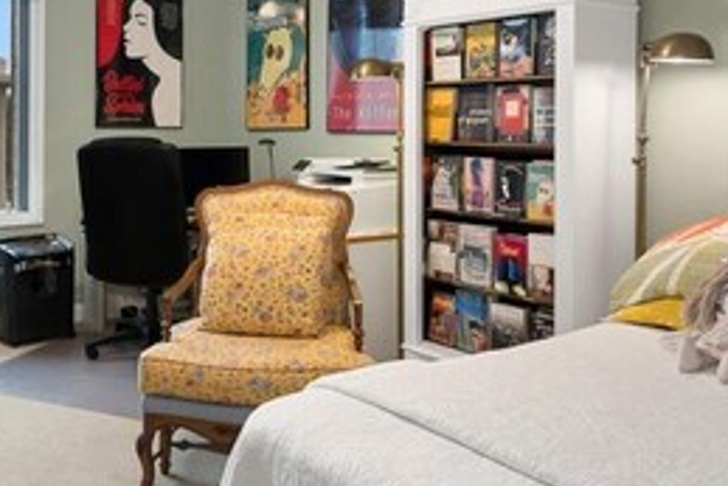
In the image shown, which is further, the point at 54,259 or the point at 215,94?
the point at 215,94

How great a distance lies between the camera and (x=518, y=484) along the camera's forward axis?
4.71 ft

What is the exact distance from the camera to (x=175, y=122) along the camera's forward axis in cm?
497

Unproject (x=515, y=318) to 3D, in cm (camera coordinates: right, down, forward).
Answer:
(56, 28, 331)

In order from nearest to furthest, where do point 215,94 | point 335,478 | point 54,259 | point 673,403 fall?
point 335,478
point 673,403
point 54,259
point 215,94

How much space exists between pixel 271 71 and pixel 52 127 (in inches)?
55.6

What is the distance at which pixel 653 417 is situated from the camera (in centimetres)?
179

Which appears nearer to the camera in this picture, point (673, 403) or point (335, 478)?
point (335, 478)

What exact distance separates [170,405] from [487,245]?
4.90 feet

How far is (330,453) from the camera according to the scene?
155cm

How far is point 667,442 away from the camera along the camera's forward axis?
165 cm

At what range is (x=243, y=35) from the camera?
5.03 meters

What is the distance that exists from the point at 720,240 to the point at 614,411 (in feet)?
3.26

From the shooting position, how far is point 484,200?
132 inches

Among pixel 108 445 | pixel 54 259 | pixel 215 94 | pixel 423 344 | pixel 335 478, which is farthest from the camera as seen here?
pixel 215 94

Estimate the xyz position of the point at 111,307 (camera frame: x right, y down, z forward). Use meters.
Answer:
(-1.59, 0.40, 4.70)

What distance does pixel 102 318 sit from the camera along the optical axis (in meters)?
4.61

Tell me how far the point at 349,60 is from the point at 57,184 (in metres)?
1.93

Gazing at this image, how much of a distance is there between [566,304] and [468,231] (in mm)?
550

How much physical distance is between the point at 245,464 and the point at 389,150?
2694mm

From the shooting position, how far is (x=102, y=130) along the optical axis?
15.4 ft

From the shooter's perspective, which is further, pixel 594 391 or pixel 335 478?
pixel 594 391

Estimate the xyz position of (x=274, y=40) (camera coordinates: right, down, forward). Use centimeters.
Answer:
(-58, -127, 477)
